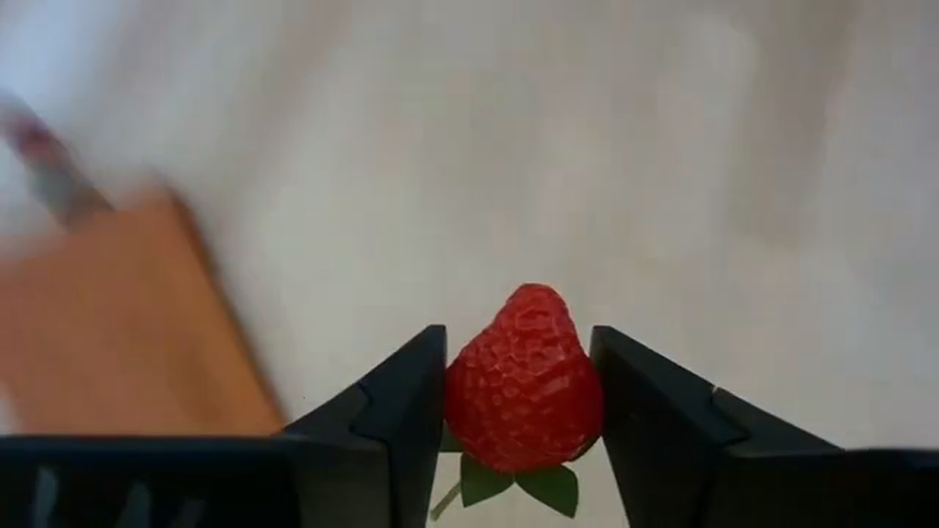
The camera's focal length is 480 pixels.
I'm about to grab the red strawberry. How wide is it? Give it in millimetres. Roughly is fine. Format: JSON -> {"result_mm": 31}
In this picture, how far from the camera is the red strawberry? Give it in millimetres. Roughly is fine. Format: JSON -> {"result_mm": 89}
